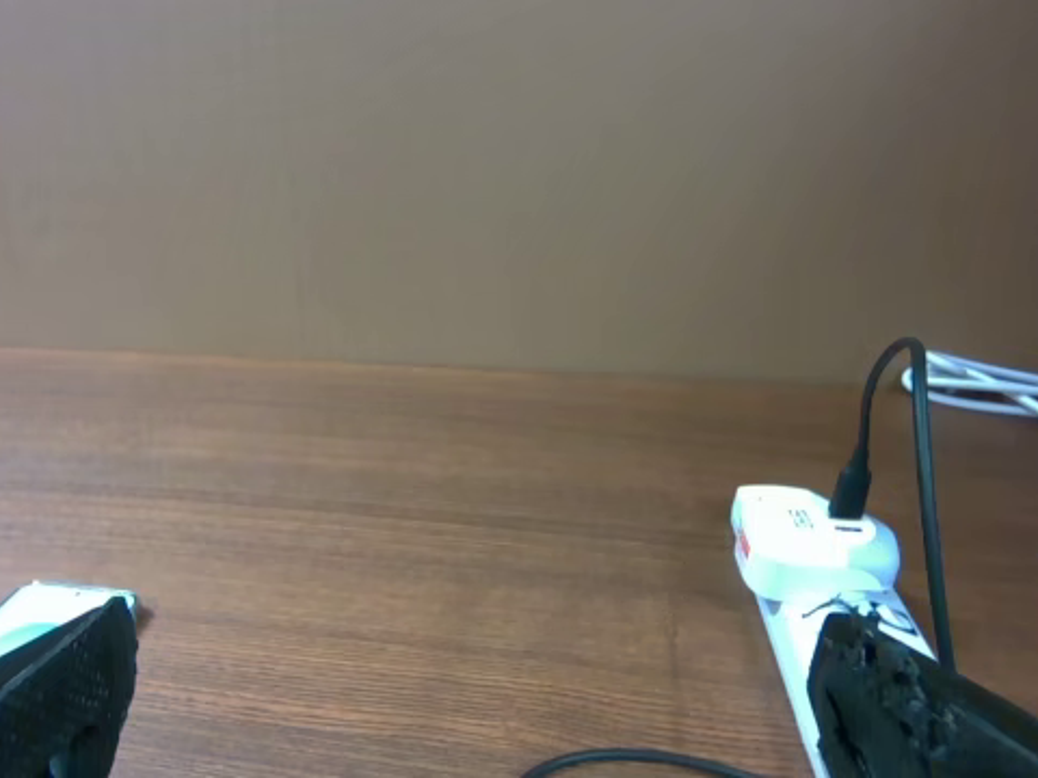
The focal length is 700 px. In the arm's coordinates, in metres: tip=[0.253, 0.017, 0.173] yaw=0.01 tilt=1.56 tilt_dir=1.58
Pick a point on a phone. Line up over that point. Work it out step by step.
Phone: at (42, 604)
Going straight down, the gripper lands: below the picture
Gap right in the picture ≈ -0.218 m
Gap up in the picture ≈ 0.200 m
Picture right, in the arm's axes = (cos(yaw), sin(yaw)) = (cos(0.01), sin(0.01)) = (1.000, 0.010)
Picture up, in the arm's axes = (-sin(yaw), cos(yaw)) = (-0.010, 1.000)
Move = gap right · picture right + gap up · picture up = -0.218 · (1.000, 0.010) + 0.200 · (-0.010, 1.000) = (-0.220, 0.198) m
New position = tip + move = (0.253, 0.017) + (-0.220, 0.198) = (0.033, 0.215) m
Distance to move = √((-0.220)² + 0.198²) = 0.296 m
Lined up already (within 0.02 m)? 0.296 ≥ 0.02, so no
